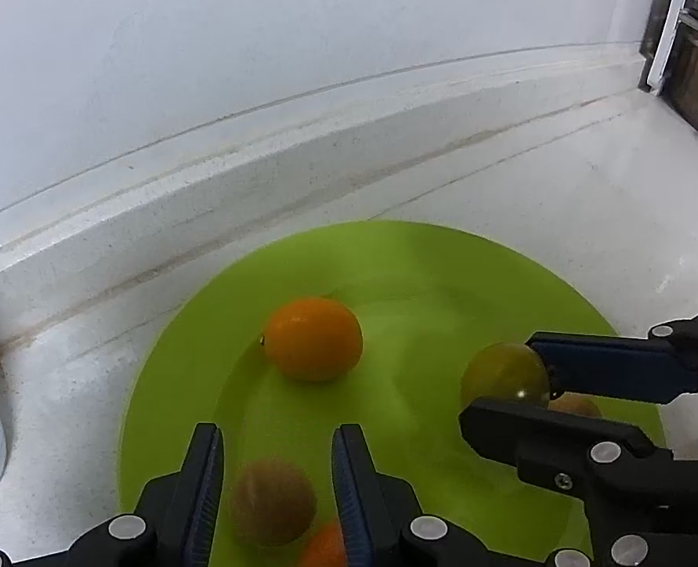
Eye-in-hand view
Measured from the camera, the farther of the spot at (226, 211) and the spot at (394, 92) is the spot at (394, 92).
The camera is separated from the spot at (267, 338) by 18.0 cm.
Given the spot at (562, 348) and the spot at (171, 492), the farther one from the lens is the spot at (562, 348).
Along the camera's viewing axis, the spot at (110, 384) is 18.8 cm out.
Between the spot at (562, 348) and the spot at (226, 211), the distance is 17.5 cm.
From the lens, the spot at (253, 1) is about 18.8 cm away.
The actual distance between the spot at (171, 492) and the spot at (394, 92) is close to 25.9 cm.
A straight line from the spot at (110, 384) to the spot at (267, 338) would be 7.6 cm long.
